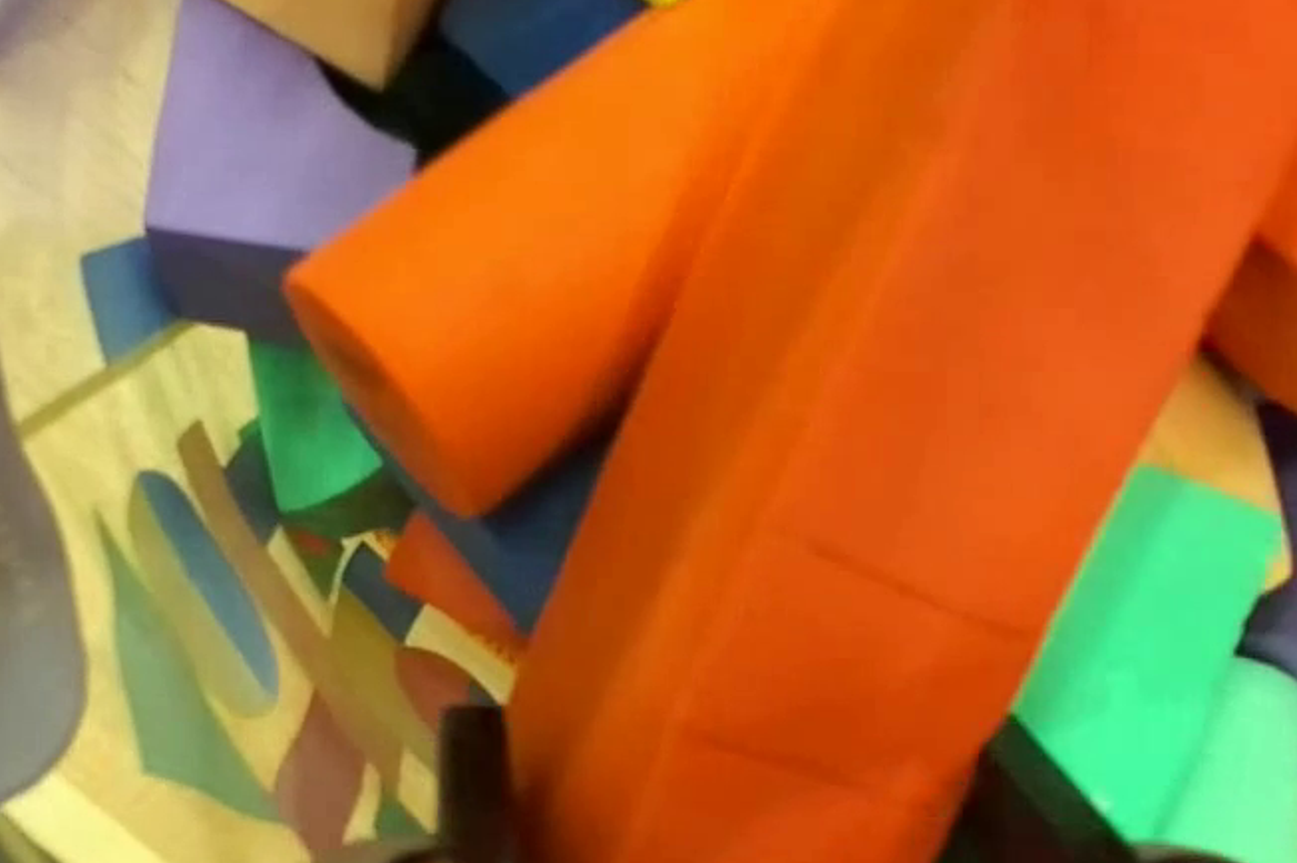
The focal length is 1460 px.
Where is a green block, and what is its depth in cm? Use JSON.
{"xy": [341, 500], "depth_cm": 25.3}
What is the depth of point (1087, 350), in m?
0.14
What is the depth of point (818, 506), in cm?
13.5
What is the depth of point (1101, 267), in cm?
13.6
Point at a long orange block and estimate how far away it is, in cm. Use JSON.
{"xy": [1021, 148], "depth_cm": 13.0}
